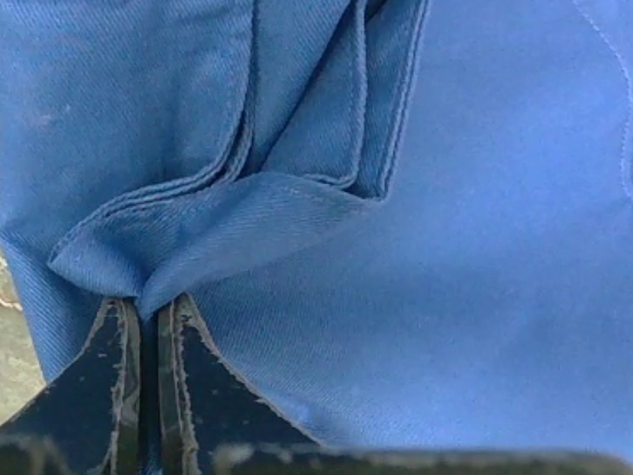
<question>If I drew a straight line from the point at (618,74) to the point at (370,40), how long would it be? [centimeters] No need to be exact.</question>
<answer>About 11 centimeters.</answer>
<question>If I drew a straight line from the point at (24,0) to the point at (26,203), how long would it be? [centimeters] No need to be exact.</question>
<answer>About 4 centimeters.</answer>
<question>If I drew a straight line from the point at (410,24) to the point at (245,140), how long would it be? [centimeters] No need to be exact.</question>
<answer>About 6 centimeters.</answer>
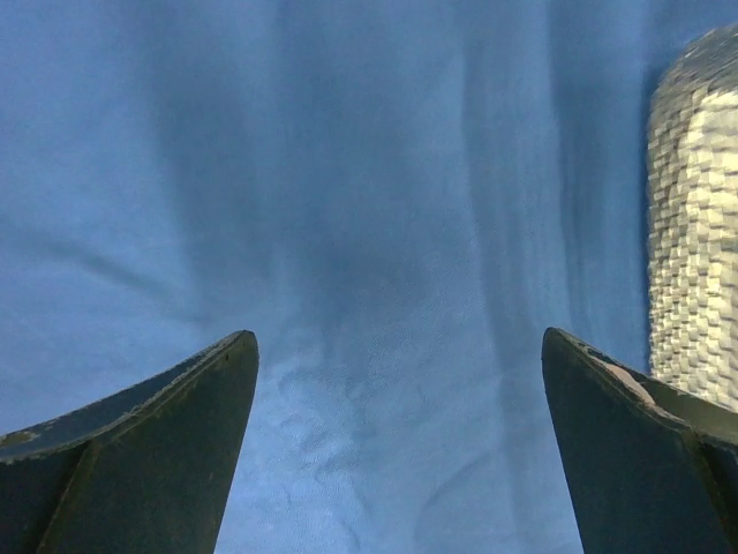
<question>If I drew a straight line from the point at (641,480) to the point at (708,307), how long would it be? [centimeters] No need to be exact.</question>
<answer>About 9 centimeters.</answer>
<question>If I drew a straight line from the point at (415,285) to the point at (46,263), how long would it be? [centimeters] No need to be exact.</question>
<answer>About 13 centimeters.</answer>
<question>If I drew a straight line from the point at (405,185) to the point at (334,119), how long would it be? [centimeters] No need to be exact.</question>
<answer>About 3 centimeters.</answer>
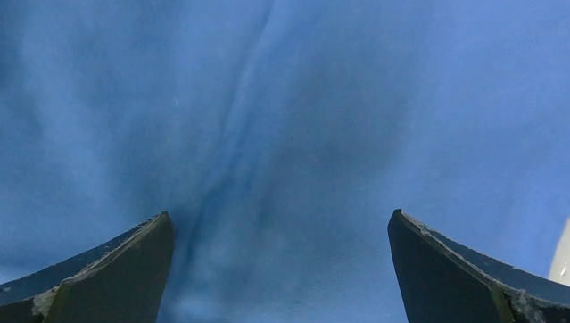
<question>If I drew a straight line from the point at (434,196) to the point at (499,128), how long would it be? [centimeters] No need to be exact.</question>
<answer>About 7 centimeters.</answer>
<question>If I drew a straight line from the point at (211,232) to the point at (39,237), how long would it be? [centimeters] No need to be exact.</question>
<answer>About 7 centimeters.</answer>
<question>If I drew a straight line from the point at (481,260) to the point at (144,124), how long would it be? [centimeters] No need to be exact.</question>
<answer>About 14 centimeters.</answer>
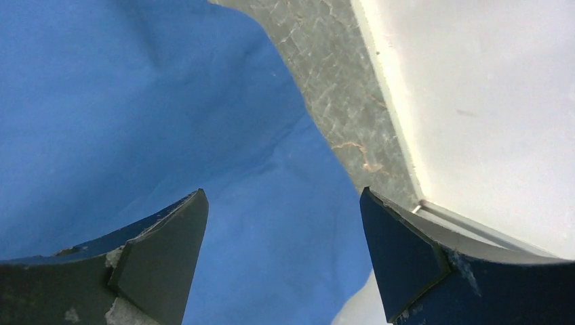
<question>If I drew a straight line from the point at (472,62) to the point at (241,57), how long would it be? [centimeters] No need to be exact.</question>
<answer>About 22 centimeters.</answer>
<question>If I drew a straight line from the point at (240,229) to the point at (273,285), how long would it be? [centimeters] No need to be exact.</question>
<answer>About 9 centimeters.</answer>
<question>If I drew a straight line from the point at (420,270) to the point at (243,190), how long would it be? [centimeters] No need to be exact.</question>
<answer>About 23 centimeters.</answer>
